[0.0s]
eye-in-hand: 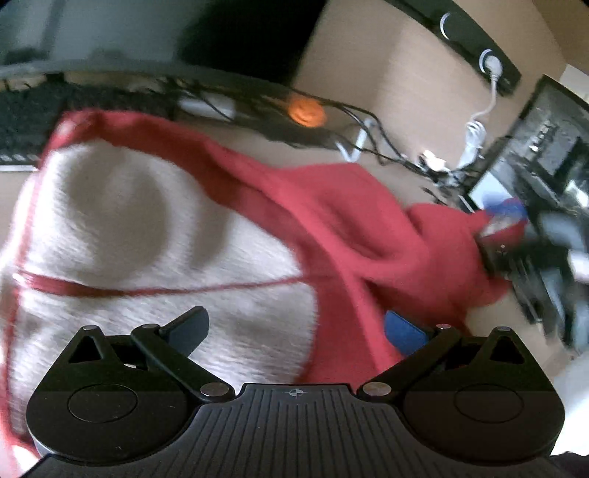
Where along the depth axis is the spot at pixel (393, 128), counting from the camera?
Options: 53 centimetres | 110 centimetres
53 centimetres
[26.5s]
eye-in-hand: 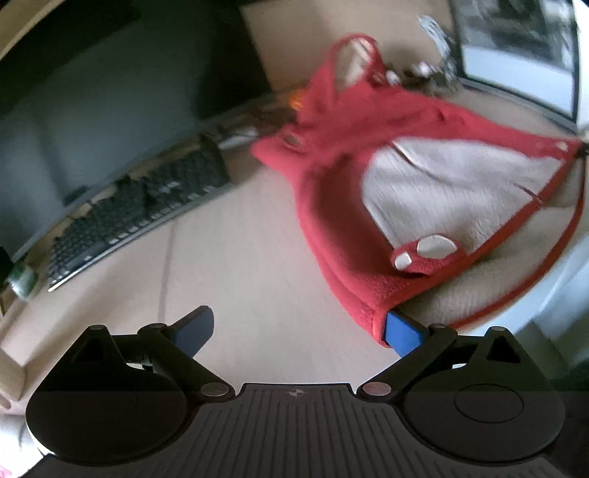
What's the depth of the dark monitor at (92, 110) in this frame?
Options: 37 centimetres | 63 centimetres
37 centimetres
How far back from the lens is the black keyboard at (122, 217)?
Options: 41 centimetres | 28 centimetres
41 centimetres
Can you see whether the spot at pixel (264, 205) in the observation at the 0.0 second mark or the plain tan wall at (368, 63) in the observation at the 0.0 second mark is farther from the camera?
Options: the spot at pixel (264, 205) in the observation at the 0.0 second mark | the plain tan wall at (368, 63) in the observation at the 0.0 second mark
the plain tan wall at (368, 63) in the observation at the 0.0 second mark
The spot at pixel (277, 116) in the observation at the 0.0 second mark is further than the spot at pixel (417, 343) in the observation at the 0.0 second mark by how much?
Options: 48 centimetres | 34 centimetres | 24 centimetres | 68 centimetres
34 centimetres
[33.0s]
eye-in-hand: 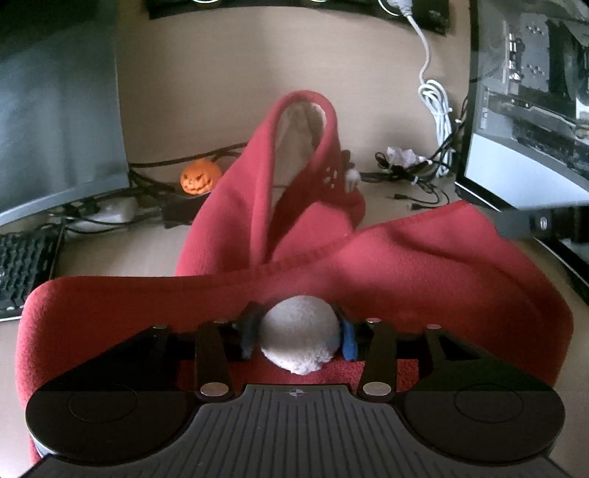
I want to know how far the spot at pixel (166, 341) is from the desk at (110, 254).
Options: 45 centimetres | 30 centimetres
30 centimetres
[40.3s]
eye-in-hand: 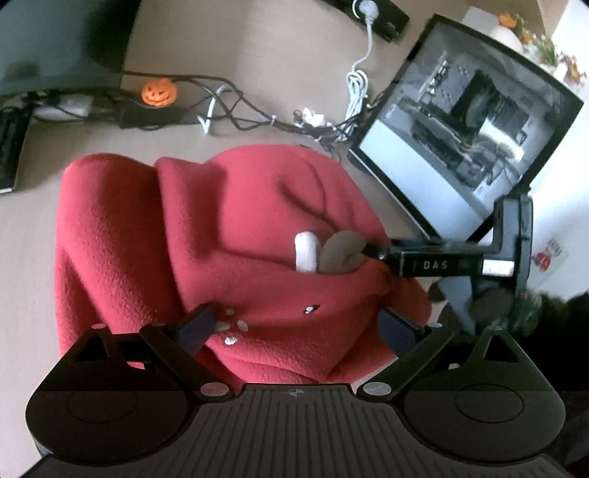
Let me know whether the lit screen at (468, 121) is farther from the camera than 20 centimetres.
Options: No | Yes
Yes
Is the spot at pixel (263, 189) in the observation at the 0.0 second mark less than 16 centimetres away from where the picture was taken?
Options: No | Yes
No
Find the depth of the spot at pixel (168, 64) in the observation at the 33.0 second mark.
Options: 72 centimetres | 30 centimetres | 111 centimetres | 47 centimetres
30 centimetres
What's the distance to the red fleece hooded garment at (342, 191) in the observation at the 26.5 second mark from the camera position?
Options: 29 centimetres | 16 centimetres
29 centimetres
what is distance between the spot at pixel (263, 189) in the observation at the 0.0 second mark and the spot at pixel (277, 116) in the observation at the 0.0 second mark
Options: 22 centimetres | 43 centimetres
22 centimetres
